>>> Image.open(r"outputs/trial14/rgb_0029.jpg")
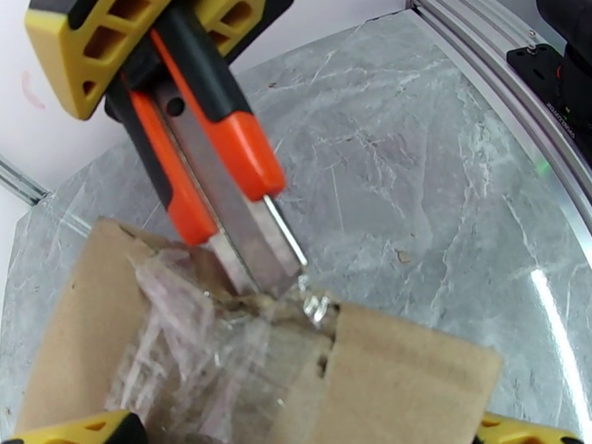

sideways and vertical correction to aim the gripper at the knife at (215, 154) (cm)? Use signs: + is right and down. (-2.1, -6.7)
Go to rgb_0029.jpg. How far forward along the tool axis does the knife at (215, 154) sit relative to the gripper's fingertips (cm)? 2.7
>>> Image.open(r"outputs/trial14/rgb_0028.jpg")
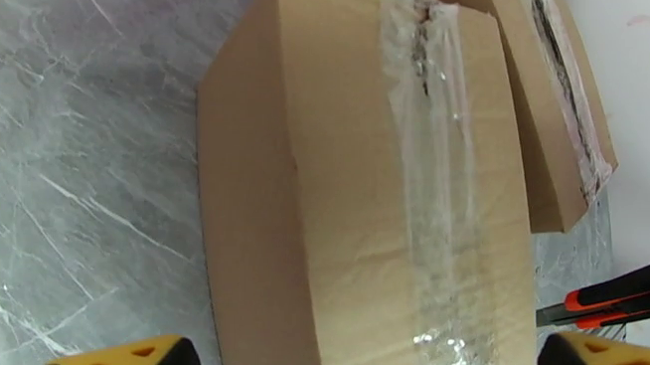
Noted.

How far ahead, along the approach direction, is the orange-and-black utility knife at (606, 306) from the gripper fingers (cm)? 9.0
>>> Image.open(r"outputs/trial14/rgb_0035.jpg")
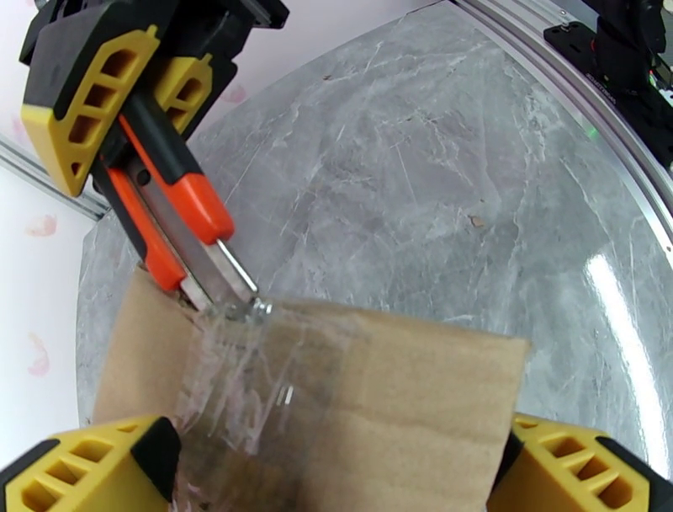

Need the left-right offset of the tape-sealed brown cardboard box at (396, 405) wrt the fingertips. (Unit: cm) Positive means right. +1.1
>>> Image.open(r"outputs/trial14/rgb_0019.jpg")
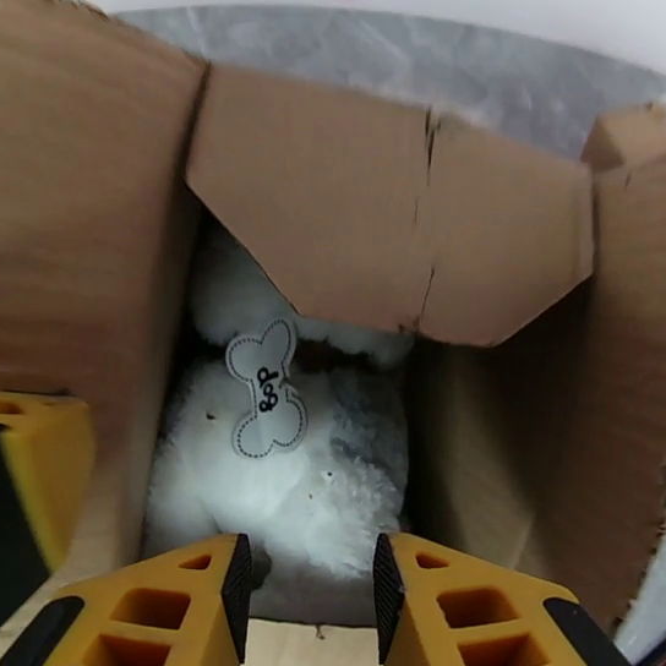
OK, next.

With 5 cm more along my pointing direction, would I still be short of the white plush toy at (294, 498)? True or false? True
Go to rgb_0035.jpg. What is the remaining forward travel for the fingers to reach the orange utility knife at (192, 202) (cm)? 3.0
